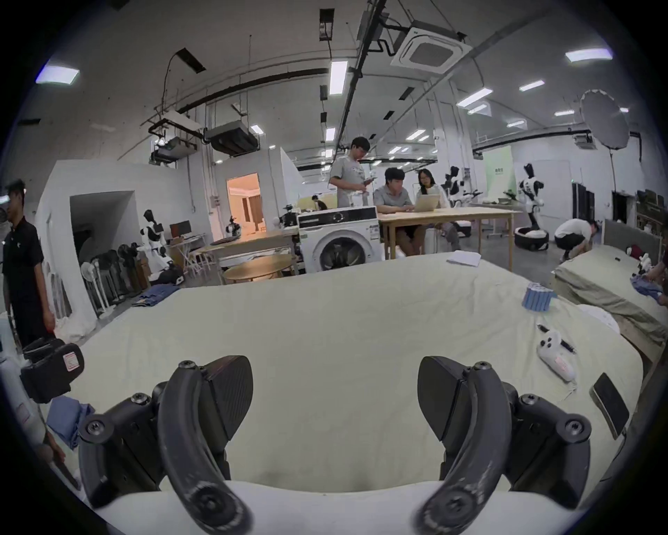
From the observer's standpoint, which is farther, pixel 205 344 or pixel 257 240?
pixel 257 240

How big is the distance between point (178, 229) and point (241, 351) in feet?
18.145

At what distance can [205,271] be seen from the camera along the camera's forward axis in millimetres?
3770

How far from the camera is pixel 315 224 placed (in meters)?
1.364

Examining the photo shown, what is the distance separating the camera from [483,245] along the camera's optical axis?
2.998 m

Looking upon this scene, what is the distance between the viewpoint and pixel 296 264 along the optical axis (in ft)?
5.699

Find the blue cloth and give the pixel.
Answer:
[68, 415]

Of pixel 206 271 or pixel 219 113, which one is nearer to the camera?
pixel 206 271

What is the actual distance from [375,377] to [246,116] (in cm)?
823.3

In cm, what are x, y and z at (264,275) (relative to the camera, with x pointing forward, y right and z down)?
(155.6, -56.9, 6.5)

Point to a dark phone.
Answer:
[611,402]

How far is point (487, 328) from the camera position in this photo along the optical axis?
374 millimetres

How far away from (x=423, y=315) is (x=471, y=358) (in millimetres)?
192

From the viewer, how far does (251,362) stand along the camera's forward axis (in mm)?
396

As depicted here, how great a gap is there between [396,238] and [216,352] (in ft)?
6.429

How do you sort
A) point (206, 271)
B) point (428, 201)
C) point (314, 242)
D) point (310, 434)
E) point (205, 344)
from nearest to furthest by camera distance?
point (310, 434) → point (205, 344) → point (314, 242) → point (428, 201) → point (206, 271)

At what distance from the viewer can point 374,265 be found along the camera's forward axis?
37.54 inches

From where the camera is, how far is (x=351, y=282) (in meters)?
0.790

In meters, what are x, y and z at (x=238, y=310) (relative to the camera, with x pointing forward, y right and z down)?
(0.662, -0.352, 0.155)

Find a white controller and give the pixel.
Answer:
(555, 357)
